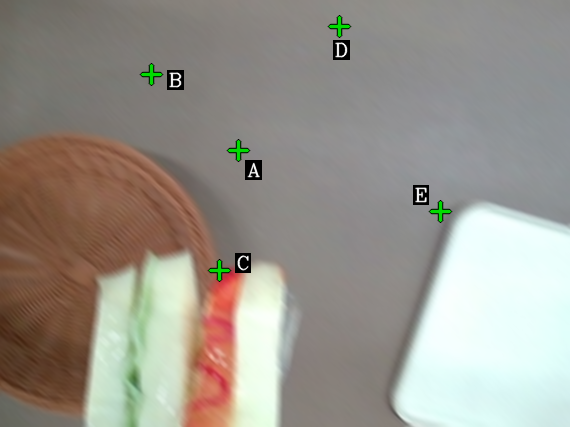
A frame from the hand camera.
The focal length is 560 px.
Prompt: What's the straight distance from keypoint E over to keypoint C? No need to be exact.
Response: Keypoint C lies at a distance from keypoint E of about 0.25 m.

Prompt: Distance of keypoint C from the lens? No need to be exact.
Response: Along the camera's viewing axis, keypoint C is 0.61 m out.

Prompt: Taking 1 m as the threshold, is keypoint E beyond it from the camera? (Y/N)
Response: N

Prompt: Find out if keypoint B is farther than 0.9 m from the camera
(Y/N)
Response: N

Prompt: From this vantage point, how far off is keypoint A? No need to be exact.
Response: The distance from the camera to keypoint A is 0.59 m.

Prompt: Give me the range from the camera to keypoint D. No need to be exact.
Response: Seen from the camera, keypoint D lies at a depth of 0.59 m.

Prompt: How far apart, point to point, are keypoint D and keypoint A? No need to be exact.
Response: The Euclidean distance from keypoint D to keypoint A measures 0.16 m.

